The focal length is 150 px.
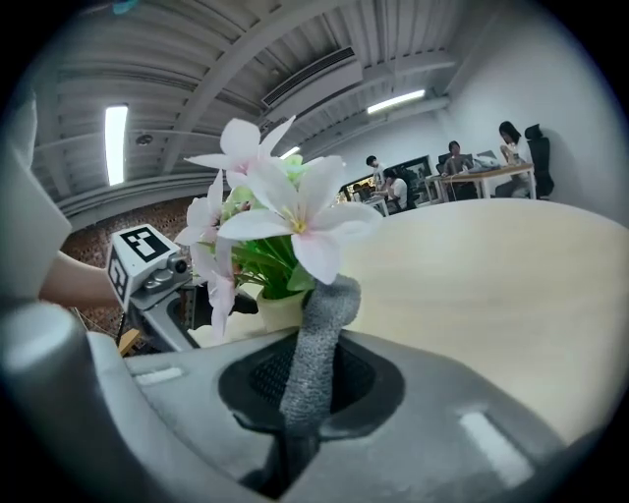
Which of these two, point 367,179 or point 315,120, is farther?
point 367,179

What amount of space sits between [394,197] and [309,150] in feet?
9.492

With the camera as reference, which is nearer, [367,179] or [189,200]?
[189,200]

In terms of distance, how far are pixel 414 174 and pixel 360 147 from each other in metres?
1.757

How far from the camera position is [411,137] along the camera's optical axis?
307.3 centimetres

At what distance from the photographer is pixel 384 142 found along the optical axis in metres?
3.411

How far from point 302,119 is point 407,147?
9.922ft

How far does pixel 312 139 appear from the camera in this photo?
11.890 ft

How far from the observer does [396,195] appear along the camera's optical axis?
2.126 meters

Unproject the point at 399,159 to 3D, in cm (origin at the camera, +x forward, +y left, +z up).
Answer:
(350.0, -236.8, 265.8)

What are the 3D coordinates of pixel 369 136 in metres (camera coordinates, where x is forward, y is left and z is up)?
(3.448, -1.494, 3.321)

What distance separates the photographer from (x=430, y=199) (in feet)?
12.060

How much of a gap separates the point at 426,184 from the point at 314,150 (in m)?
3.313

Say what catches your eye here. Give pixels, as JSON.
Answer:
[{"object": "flower", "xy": [296, 221]}, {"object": "pot", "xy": [270, 309]}, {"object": "grey cloth", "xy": [313, 364]}]

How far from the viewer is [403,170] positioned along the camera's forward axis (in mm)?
2081

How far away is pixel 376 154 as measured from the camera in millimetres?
3632

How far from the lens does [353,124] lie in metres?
3.030
